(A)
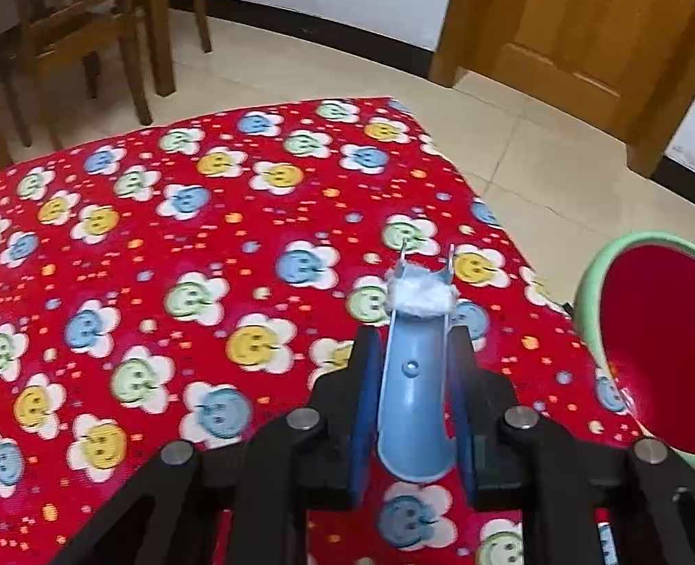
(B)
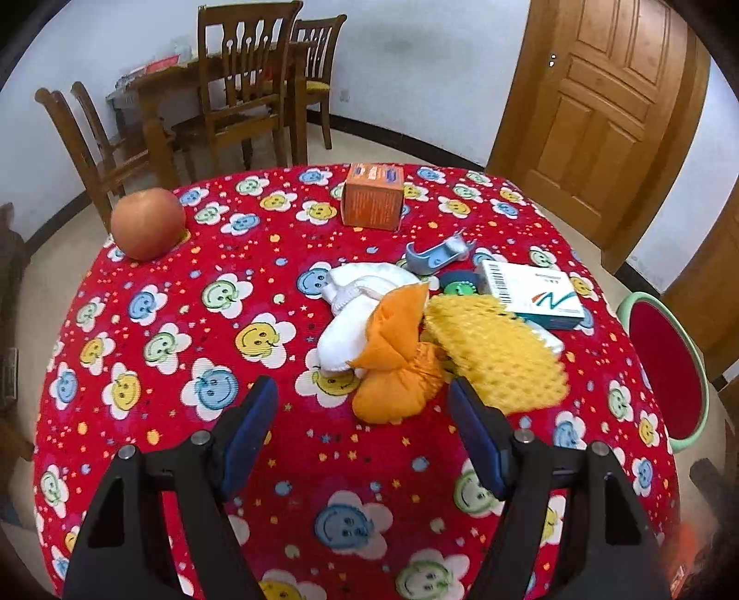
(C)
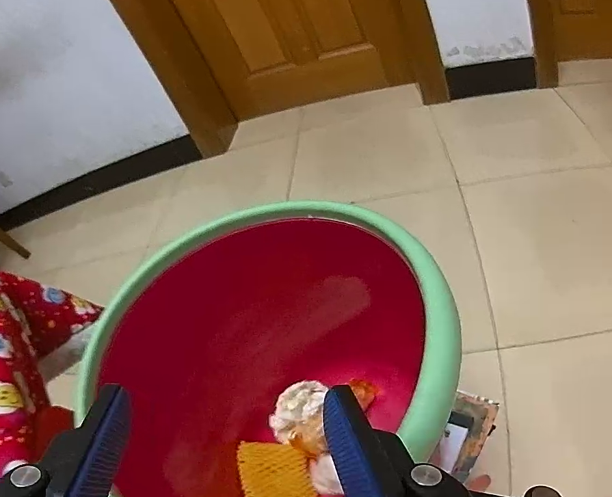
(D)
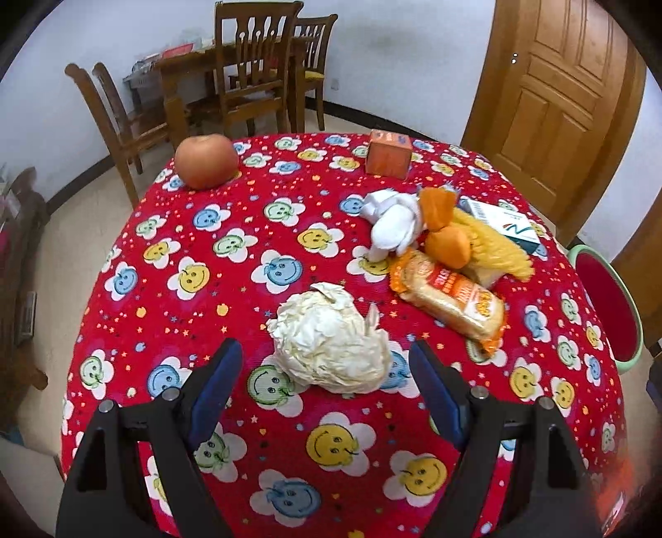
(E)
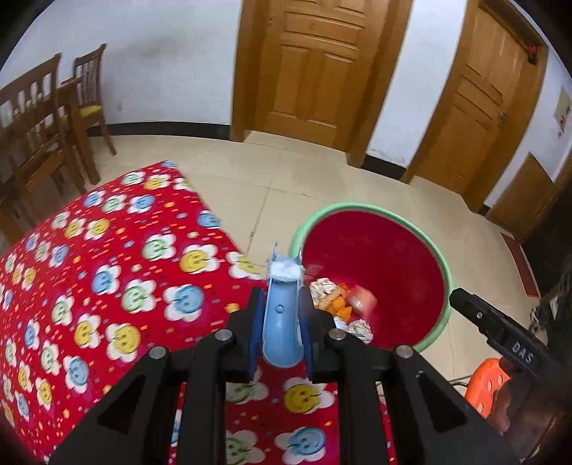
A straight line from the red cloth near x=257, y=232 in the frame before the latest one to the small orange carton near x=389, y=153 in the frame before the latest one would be 6.6 inches long.
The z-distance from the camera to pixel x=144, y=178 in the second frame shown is 55.0 inches.
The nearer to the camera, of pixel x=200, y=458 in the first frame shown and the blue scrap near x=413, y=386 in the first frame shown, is pixel x=200, y=458 in the first frame shown.
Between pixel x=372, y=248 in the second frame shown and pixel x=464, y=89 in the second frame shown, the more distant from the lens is pixel x=464, y=89 in the second frame shown.
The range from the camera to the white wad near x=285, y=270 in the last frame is 4.9 inches.
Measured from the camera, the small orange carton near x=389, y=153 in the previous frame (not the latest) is 10.1 inches away.
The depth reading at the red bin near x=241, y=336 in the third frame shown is 14.7 inches.
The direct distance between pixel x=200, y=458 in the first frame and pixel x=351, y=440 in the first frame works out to 1.1 inches.
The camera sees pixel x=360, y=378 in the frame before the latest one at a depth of 4.5 inches.
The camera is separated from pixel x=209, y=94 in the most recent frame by 48.7 inches.
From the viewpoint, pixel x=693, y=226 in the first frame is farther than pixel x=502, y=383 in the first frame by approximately 42.3 inches.
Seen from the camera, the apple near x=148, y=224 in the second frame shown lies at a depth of 7.2 inches.
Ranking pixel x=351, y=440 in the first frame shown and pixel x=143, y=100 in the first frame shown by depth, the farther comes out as pixel x=143, y=100 in the first frame shown.
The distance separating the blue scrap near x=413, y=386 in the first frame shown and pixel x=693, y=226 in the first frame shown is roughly 64.8 inches.
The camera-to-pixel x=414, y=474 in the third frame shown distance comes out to 3.0 inches.
